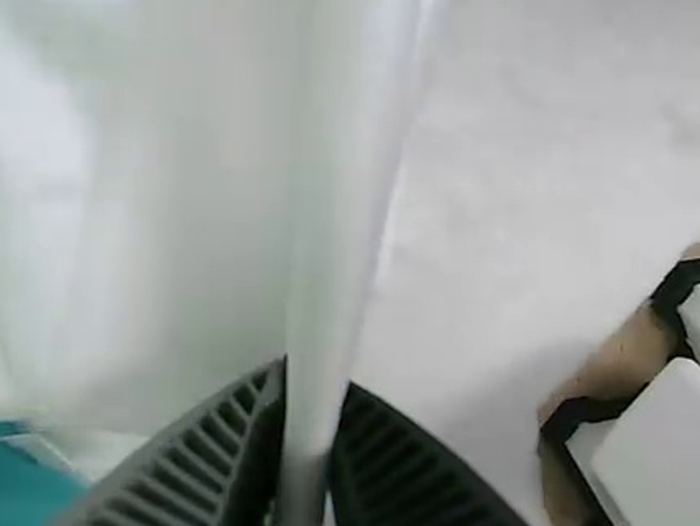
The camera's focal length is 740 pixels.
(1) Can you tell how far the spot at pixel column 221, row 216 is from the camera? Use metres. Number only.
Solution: 0.168
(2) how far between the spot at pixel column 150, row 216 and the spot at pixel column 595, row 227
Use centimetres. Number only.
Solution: 11.3
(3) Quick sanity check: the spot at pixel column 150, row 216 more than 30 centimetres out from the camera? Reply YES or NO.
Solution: NO
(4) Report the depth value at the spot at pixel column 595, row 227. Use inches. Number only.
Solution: 7.7
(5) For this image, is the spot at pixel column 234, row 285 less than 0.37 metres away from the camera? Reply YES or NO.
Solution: YES
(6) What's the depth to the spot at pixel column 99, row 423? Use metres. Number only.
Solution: 0.191
